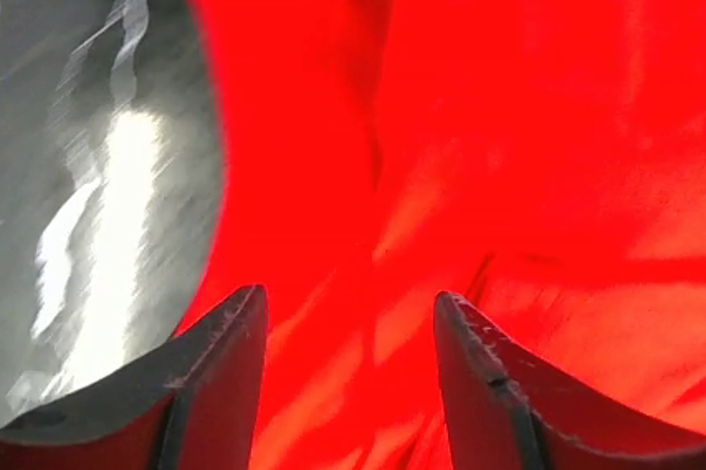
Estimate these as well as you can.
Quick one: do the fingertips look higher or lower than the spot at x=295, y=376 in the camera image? Higher
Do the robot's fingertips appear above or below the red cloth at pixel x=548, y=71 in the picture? Below
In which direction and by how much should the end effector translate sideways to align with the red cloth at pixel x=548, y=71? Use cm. 5.9 cm right
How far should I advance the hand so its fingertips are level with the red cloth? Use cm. About 7.8 cm
